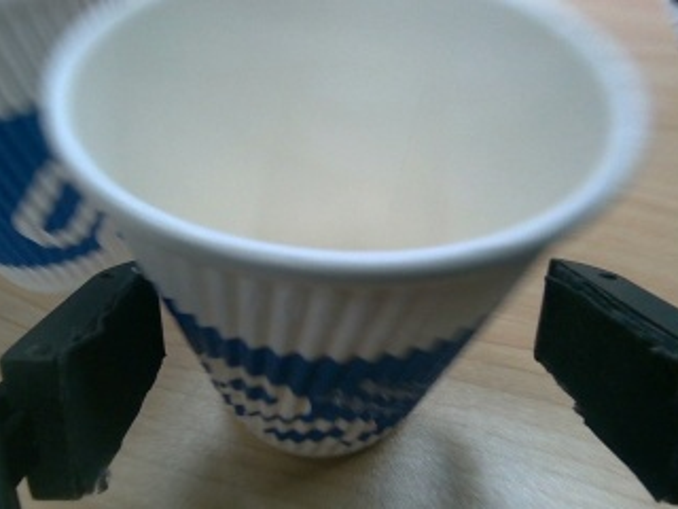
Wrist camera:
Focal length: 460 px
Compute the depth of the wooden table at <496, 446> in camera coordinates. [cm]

12 cm

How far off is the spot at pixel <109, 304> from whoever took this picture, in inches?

3 in

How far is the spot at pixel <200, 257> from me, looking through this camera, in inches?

2 in

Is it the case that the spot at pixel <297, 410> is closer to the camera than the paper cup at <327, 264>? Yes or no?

No

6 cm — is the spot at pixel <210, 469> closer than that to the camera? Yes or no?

No

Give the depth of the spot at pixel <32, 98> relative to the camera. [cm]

9 cm

